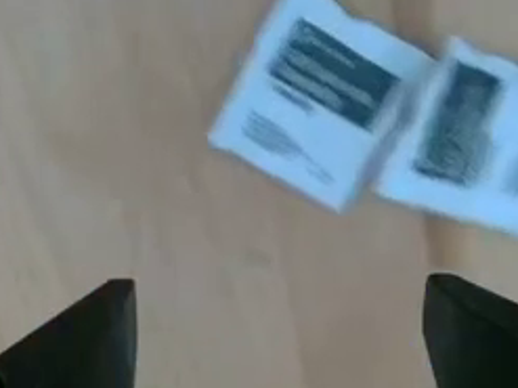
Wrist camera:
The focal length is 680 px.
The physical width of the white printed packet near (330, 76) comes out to 4.9 centimeters.
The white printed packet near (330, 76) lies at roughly 20.3 centimeters from the camera.
